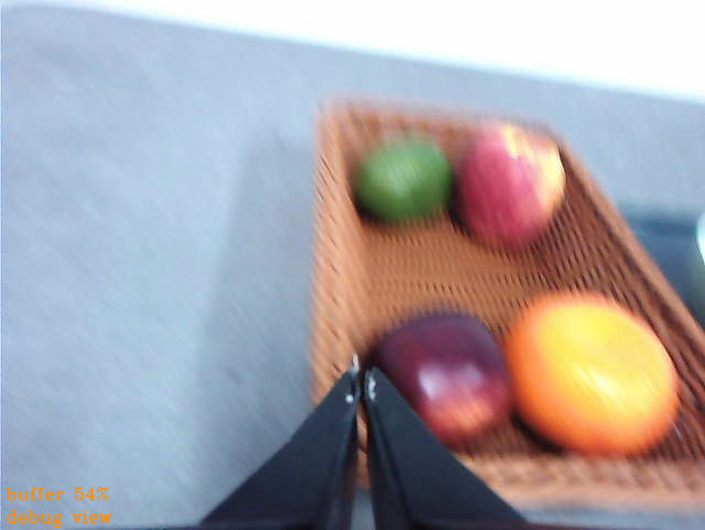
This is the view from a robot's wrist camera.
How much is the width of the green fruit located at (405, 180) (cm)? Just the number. 7.3
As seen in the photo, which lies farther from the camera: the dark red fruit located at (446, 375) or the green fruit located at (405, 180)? green fruit
